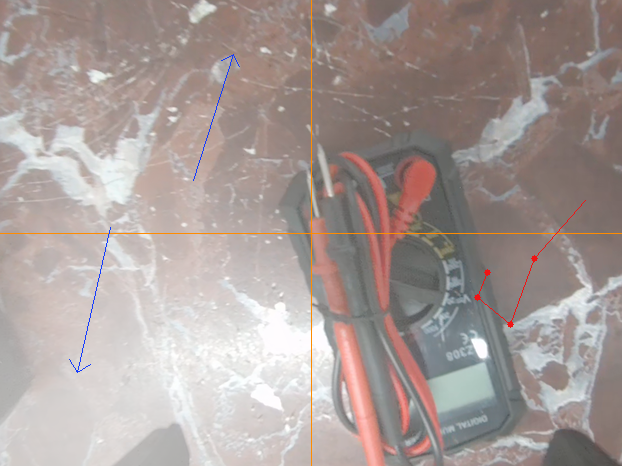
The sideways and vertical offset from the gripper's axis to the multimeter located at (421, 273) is 2.0 cm to the right and 1.0 cm up.
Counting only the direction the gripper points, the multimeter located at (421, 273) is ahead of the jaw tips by 5.7 cm.
